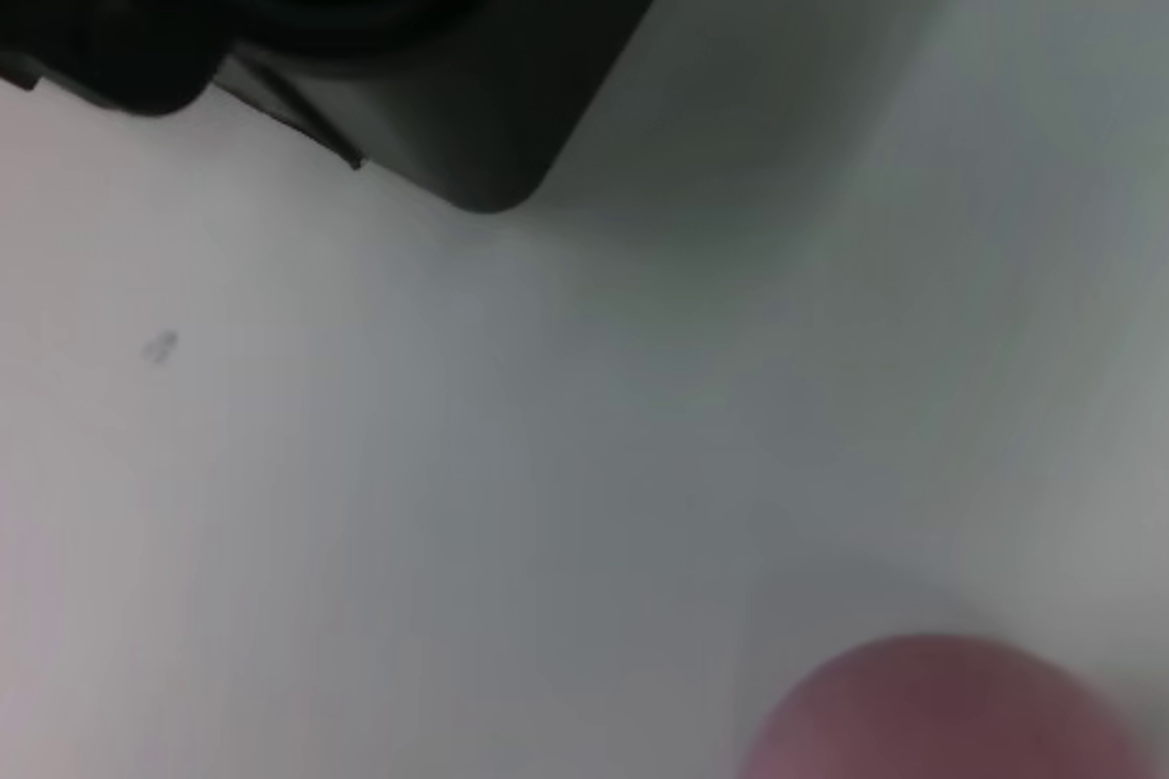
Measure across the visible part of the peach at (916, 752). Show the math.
Real size ~ 5.6 cm
Endpoints: (748, 752), (1148, 752)
Size in the image = 1148 - 748 = 400 px
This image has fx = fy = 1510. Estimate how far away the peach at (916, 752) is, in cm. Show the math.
Distance = focal length * real size / size in the image = 1510 * 5.6 / 400 = 21.1 cm
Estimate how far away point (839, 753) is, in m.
0.208
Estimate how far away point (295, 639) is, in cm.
21.9
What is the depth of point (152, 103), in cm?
13.4
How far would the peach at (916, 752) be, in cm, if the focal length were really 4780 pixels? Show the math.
Distance = focal length * real size / size in the image = 4780 * 5.6 / 400 = 66.9 cm
